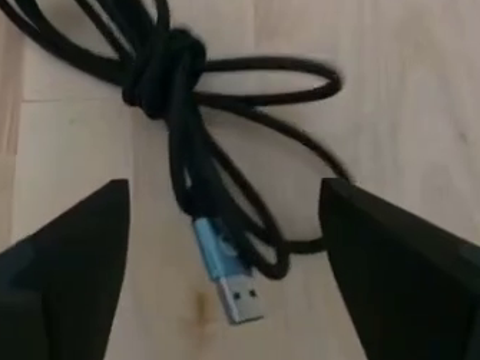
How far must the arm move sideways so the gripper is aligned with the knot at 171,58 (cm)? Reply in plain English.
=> Compared with the fingertips, the knot at 171,58 sits off to the side by 1.3 centimeters left.
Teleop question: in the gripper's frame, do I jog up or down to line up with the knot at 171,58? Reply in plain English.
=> For pointing at the knot at 171,58, the required vertical shift in the tool frame is up.
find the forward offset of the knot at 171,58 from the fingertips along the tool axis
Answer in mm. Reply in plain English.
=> Ignoring sideways offset, the knot at 171,58 is ahead of the fingertips along the gripper's pointing direction by 53 millimeters.
